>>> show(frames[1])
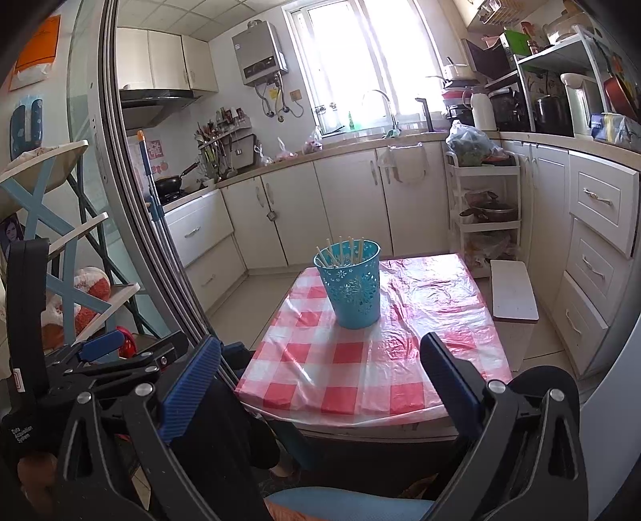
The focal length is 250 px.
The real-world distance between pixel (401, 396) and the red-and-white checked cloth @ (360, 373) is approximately 9.0 cm.
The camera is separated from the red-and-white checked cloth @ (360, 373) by 40.5 cm.
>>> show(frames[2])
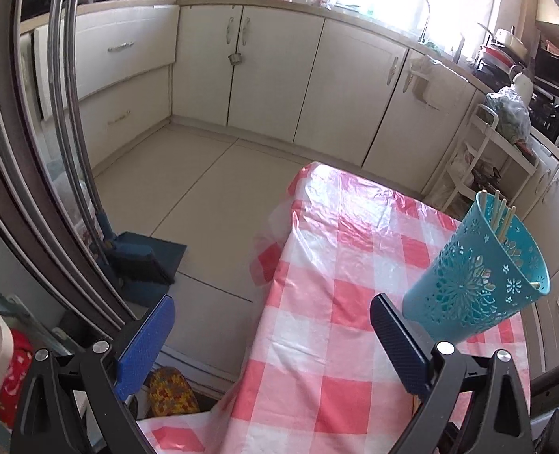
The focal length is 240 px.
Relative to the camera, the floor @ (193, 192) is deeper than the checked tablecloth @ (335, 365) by 73.1 cm.
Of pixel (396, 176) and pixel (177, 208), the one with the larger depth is pixel (396, 176).
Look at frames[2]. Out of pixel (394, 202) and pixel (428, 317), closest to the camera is pixel (428, 317).
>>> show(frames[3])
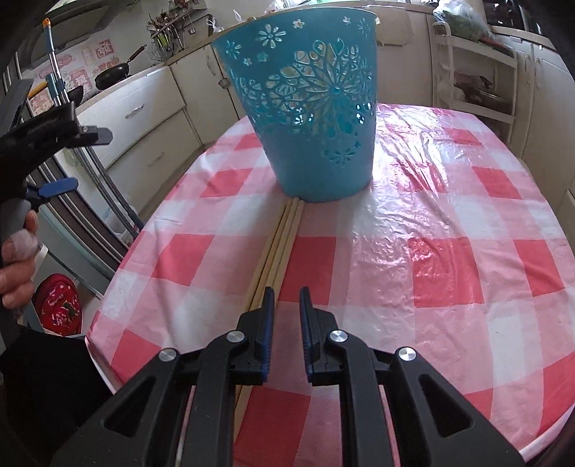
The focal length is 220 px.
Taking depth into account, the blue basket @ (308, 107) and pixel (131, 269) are 22.9 cm apart.
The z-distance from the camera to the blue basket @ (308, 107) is 12.7 cm.
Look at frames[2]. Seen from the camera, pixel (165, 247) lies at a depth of 72.3 cm.
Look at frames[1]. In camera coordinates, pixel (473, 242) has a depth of 112.7 cm.
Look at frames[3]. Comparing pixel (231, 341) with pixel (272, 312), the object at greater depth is pixel (272, 312).
